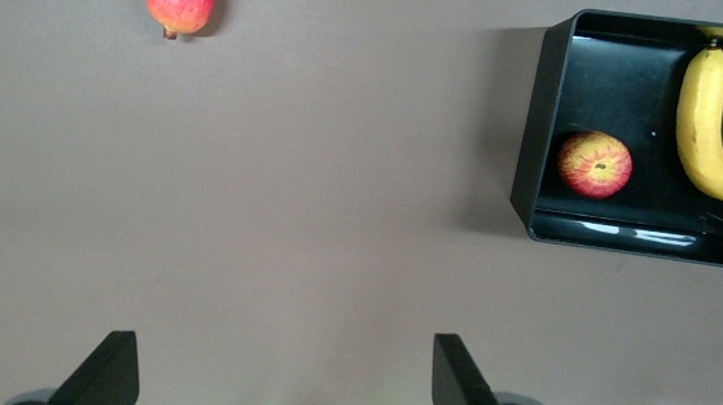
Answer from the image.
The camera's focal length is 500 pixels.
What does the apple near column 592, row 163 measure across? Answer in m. Approximately 0.079 m.
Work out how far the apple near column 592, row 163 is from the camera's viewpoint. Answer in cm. It's about 54.8 cm away.
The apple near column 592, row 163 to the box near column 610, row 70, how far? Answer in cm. approx 12.6 cm
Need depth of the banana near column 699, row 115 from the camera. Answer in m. 0.554 m, roughly.
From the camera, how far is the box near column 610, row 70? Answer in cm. Depth: 58.8 cm.
